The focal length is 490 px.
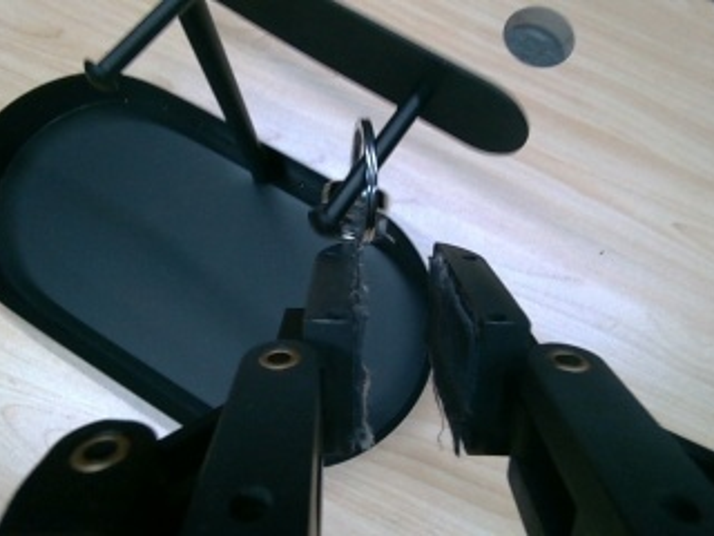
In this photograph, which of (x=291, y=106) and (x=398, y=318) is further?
(x=291, y=106)

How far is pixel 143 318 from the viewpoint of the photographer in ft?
0.95

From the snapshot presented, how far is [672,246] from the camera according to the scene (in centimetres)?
30.1

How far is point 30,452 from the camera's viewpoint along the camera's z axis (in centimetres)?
27.5

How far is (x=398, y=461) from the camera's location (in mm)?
273

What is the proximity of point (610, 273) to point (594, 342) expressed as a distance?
4.4 centimetres

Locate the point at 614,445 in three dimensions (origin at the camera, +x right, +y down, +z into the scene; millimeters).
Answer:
(30, 20, 56)

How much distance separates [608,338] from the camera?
288 mm

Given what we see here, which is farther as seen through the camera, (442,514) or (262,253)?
(262,253)

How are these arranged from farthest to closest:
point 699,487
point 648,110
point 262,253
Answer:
point 648,110 > point 262,253 > point 699,487

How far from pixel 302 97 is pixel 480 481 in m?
0.26

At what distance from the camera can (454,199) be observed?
12.11 inches

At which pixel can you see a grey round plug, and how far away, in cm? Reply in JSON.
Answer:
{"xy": [536, 36], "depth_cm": 33.7}

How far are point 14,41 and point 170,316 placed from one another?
22.9 centimetres

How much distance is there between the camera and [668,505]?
48 millimetres

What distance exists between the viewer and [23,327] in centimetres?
29.1

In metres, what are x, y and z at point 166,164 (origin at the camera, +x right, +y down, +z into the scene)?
(-0.124, -0.067, 0.313)

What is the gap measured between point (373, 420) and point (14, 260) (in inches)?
9.53

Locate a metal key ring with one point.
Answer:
[364,157]
